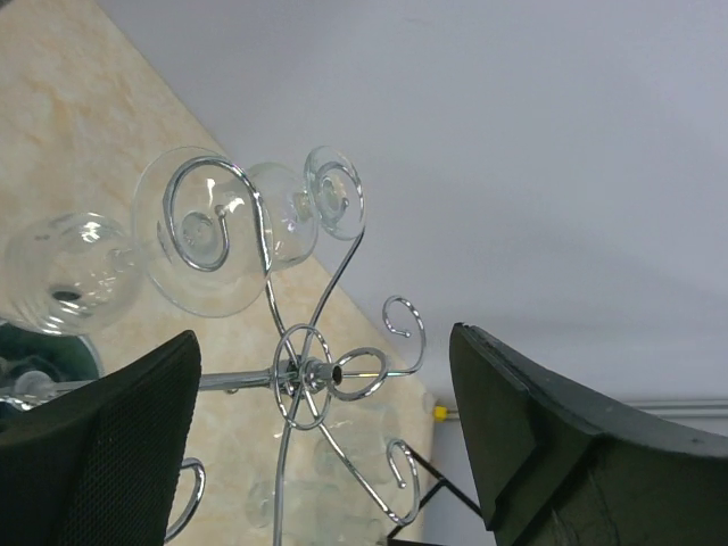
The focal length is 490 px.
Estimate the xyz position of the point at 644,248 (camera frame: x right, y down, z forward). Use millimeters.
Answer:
(400, -35, 729)

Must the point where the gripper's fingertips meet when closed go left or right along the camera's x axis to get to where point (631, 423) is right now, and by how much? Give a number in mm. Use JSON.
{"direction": "right", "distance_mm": 52}

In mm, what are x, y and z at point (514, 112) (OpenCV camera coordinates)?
(177, -190, 592)

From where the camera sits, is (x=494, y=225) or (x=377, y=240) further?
(x=377, y=240)

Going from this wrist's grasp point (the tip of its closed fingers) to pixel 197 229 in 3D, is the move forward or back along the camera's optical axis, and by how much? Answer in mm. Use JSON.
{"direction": "forward", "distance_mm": 52}

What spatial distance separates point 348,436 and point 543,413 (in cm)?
82.5

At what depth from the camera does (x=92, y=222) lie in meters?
0.508

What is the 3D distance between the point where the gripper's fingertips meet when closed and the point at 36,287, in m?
0.425

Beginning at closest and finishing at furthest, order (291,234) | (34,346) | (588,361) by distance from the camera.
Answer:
(291,234) → (34,346) → (588,361)

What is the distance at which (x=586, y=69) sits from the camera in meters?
0.539

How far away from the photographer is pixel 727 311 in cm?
80.4

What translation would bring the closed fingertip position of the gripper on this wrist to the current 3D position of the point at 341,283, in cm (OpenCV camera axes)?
(-3.3, 0.1, 77.8)

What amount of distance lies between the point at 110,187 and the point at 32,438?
54.3cm

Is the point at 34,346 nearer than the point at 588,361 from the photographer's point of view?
Yes

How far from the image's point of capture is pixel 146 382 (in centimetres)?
9.8

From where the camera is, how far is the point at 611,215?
0.693 m

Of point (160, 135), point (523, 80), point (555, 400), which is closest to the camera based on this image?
point (555, 400)

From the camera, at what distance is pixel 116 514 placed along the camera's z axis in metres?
0.084

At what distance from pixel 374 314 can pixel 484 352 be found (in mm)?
871

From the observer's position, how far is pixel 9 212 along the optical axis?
0.435 m

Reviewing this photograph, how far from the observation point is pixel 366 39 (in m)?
0.550

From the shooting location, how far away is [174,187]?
0.195 meters

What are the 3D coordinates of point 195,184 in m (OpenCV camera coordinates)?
(-0.072, -0.038, 0.205)

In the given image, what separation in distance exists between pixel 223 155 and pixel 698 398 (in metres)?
1.021

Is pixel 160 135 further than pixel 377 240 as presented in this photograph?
No

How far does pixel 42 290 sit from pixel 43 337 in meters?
0.049

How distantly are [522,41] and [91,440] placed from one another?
56.5 cm
